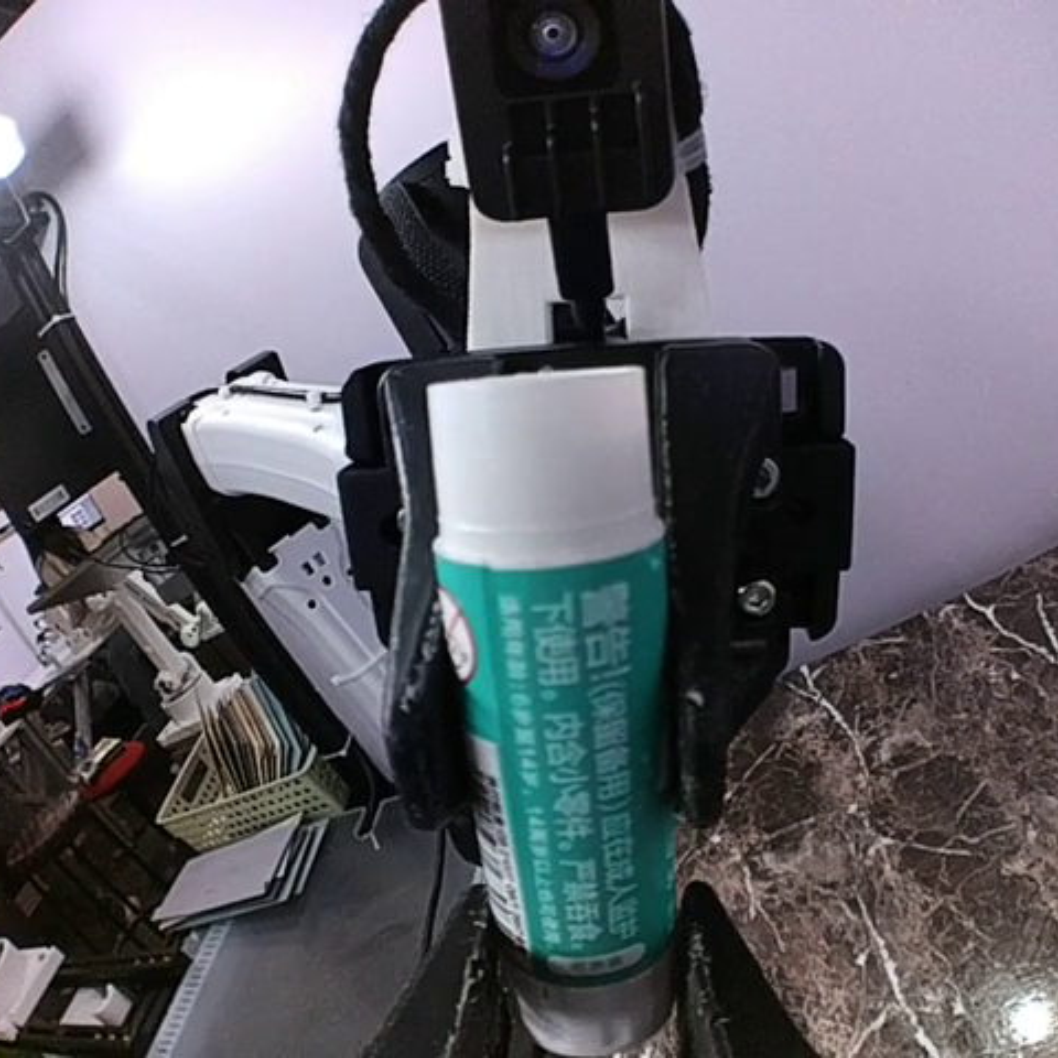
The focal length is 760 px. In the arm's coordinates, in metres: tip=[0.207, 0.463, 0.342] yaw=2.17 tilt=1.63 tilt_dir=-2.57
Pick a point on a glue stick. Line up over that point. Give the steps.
Glue stick: pixel (549, 549)
Going straight down, the gripper lands at: (588, 913)
Gap right in the picture ≈ 0.022 m (measured in the arm's xy plane; from this camera angle, the point appears left of the landing spot)
Gap up in the picture ≈ -0.007 m (measured in the arm's xy plane; from this camera angle, the point appears above the landing spot)
Picture right, in the arm's axes = (cos(yaw), sin(yaw)) = (cos(2.17), sin(2.17)) = (-0.564, 0.826)
Picture up, in the arm's axes = (-sin(yaw), cos(yaw)) = (-0.826, -0.564)
Move = gap right * picture right + gap up * picture up = 0.022 * (-0.564, 0.826) + (-0.007) * (-0.826, -0.564) = (-0.007, 0.022) m
New position = tip + move = (0.207, 0.463) + (-0.007, 0.022) = (0.200, 0.485) m
Distance to move = sqrt((-0.007)^2 + 0.022^2) = 0.023 m
Lined up to begin with (within 0.02 m)? 0.023 >= 0.02, so no
